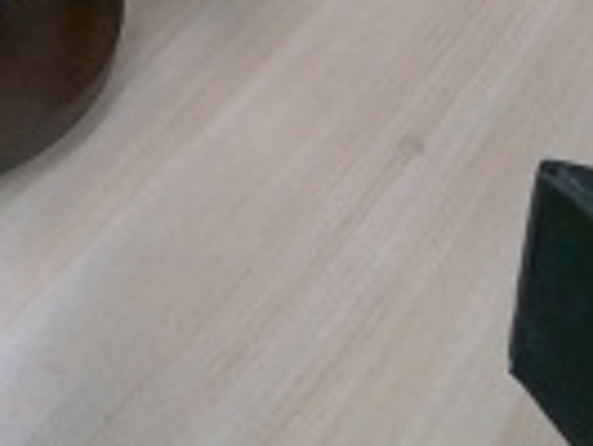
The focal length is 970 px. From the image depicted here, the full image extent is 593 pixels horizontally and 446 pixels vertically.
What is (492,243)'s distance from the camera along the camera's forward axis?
0.718 ft

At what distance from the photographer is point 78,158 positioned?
196 millimetres

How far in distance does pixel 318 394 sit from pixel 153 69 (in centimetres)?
8.3

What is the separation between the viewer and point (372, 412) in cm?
18.4

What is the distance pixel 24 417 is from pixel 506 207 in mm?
118

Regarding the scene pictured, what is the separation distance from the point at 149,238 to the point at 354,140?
0.190 feet

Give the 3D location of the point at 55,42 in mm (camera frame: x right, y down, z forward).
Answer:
(-51, -38, 198)

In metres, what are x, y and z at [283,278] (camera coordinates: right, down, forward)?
(-0.004, 0.011, 0.195)

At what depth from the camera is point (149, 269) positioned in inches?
7.33

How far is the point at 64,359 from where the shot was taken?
16.9 centimetres

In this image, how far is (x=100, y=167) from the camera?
197 mm

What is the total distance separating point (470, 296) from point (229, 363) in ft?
0.182

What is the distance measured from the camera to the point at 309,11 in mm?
247

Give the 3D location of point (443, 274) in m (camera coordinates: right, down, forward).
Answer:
(0.028, 0.010, 0.209)

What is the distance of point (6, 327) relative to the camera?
169 millimetres

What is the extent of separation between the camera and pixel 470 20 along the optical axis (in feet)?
0.867

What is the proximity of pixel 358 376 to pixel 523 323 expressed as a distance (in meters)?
0.085
